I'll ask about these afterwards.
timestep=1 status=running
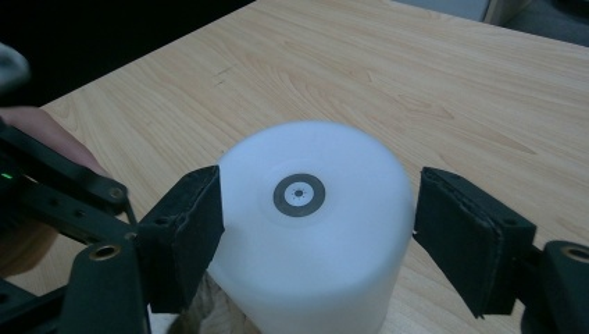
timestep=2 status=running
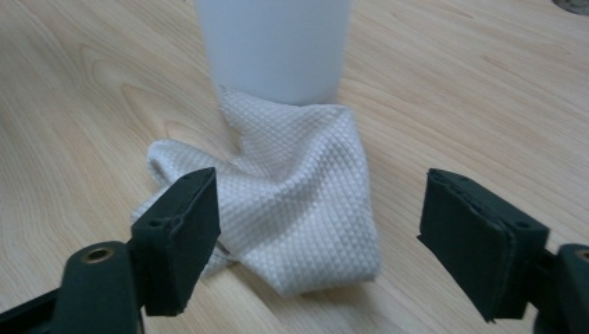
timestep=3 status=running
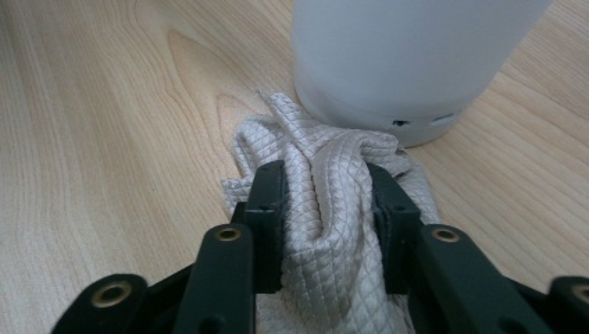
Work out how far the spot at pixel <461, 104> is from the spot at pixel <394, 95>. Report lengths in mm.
Around 29mm, point to point.
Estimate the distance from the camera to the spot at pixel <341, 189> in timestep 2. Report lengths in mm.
I'd estimate 131mm.
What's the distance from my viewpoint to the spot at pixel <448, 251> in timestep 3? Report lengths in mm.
61mm, roughly.
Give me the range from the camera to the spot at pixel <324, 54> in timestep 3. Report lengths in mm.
103mm.
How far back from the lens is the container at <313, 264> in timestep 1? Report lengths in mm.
The container at <313, 264> in timestep 1 sits about 100mm away.
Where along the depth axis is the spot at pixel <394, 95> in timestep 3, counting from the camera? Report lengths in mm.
Approximately 101mm.
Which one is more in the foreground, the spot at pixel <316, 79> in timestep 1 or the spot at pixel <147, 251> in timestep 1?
It looks like the spot at pixel <147, 251> in timestep 1 is nearer.
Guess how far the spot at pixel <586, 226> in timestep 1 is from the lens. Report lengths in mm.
Maybe 205mm.
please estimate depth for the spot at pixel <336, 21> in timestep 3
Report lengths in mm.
The spot at pixel <336, 21> in timestep 3 sits about 90mm away.
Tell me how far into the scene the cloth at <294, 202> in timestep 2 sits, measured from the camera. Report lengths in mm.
The depth is 129mm.
